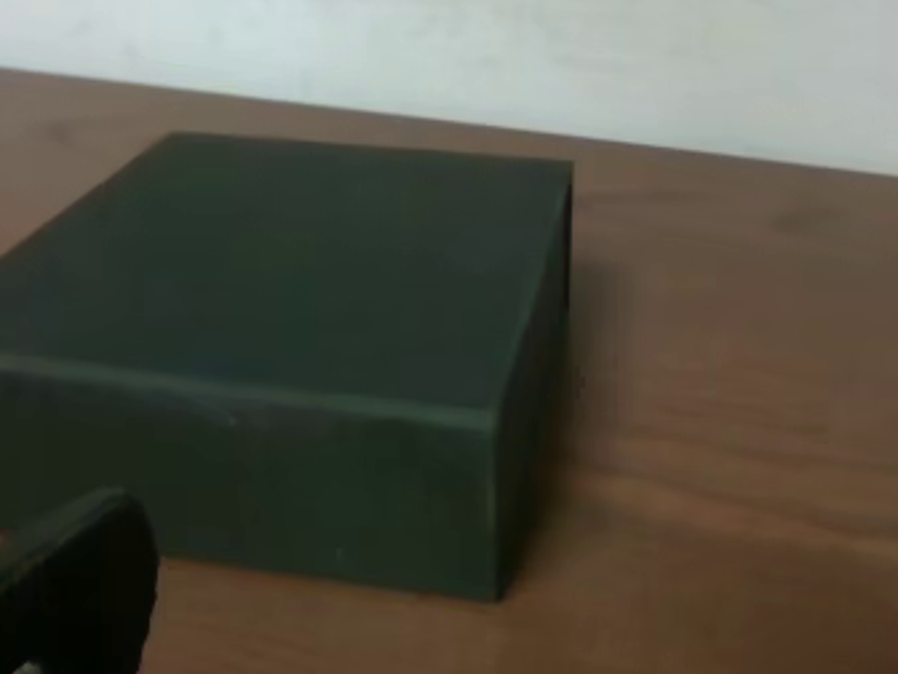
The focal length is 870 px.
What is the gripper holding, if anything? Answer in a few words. Nothing visible
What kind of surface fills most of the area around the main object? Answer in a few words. A brown wooden surface
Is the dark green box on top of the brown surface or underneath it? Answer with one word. On
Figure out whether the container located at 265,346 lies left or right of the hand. left
